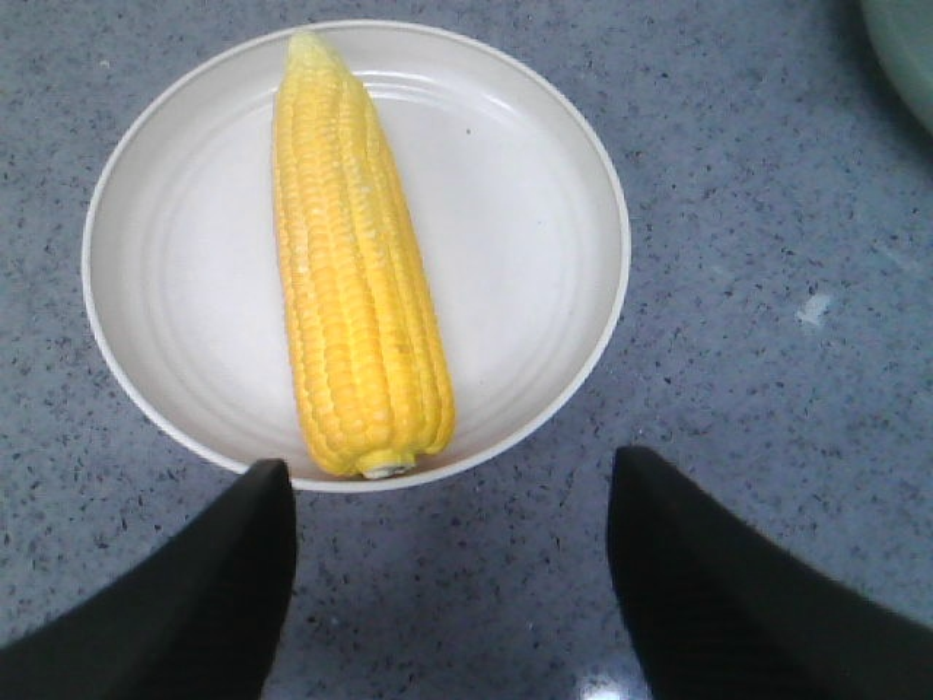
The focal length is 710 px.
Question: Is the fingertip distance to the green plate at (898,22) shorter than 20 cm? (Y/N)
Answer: N

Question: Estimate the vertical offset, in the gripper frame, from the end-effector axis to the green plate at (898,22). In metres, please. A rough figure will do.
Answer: up: 0.08 m

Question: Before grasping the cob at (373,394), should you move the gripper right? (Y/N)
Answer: N

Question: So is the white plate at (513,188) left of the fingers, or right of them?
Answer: right

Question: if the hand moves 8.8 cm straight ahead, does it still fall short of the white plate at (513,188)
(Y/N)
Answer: Y

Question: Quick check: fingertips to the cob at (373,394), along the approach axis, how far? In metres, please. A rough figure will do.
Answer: about 0.08 m

